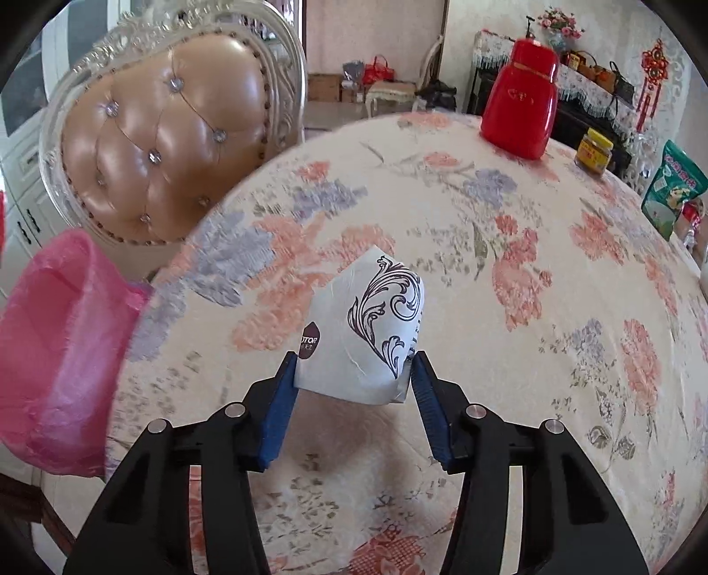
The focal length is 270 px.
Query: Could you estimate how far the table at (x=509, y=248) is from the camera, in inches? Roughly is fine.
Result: ~9 inches
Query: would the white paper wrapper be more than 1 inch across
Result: Yes
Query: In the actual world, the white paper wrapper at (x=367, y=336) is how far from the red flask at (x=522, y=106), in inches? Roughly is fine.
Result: ~19 inches
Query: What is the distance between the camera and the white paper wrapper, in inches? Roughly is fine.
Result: ~4 inches
